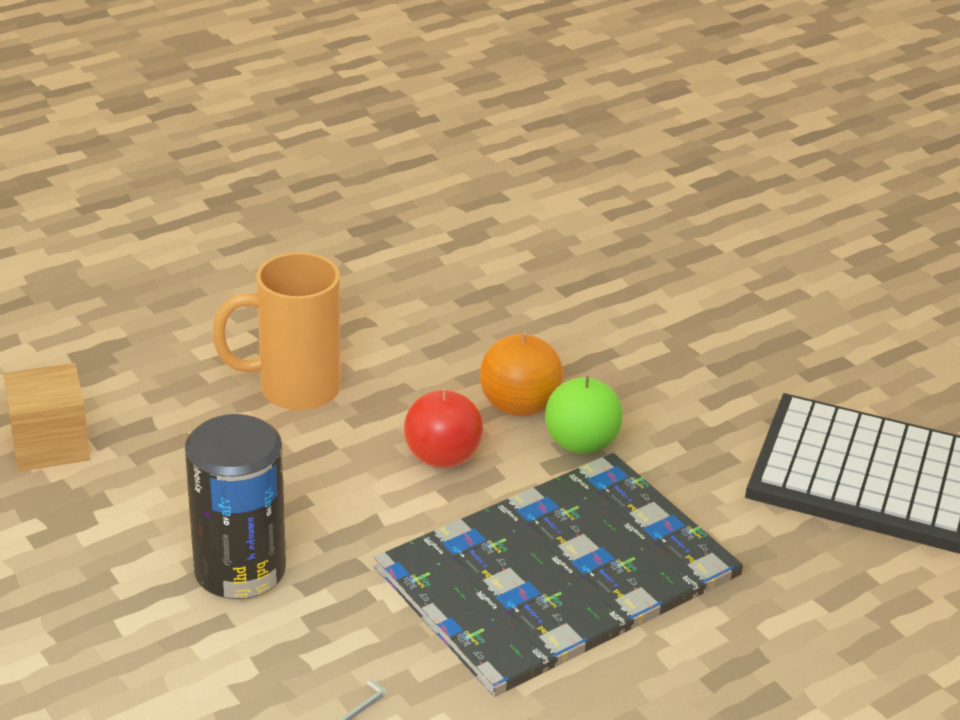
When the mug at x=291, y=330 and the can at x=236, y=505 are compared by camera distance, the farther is the mug.
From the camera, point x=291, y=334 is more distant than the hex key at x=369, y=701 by 0.7ft.
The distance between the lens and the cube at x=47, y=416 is 4.5ft.
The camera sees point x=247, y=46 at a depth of 6.5ft.
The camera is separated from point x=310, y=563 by 4.3ft.
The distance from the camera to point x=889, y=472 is 4.6ft.
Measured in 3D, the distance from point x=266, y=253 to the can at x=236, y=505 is 1.5ft.
